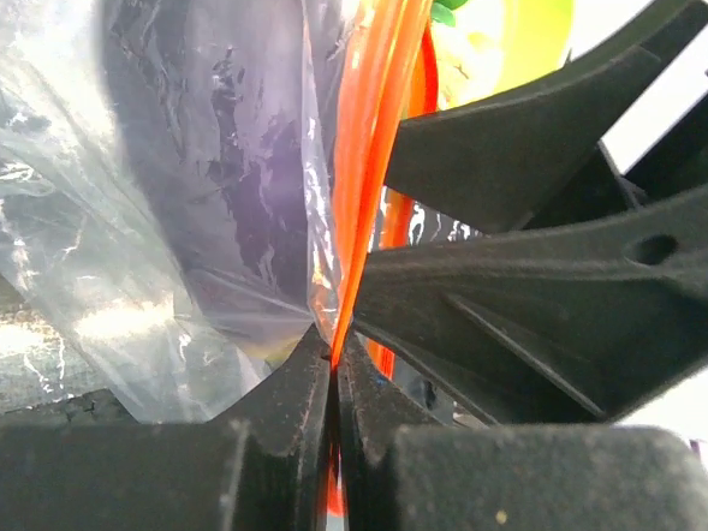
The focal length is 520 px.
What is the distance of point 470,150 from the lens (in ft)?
0.614

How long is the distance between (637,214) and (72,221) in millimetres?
289

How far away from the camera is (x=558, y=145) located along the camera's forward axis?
0.182 metres

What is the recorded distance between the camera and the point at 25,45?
0.270 m

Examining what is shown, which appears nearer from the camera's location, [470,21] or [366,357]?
[366,357]

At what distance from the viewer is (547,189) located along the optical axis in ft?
0.627

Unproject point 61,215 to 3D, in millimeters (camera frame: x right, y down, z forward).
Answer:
(-167, -28, 291)

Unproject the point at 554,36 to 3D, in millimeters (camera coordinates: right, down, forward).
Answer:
(213, -243, 558)

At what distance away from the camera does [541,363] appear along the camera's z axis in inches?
4.99

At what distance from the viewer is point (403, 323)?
135 mm

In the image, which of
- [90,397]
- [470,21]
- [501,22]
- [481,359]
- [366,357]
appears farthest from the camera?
[501,22]

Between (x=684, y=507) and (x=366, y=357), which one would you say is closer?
(x=684, y=507)

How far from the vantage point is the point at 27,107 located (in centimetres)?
27.1

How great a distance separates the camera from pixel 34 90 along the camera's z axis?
272mm

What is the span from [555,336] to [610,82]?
9.2cm

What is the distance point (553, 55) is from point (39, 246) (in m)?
0.510

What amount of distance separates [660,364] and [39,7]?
12.97 inches

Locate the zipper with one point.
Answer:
(369, 138)
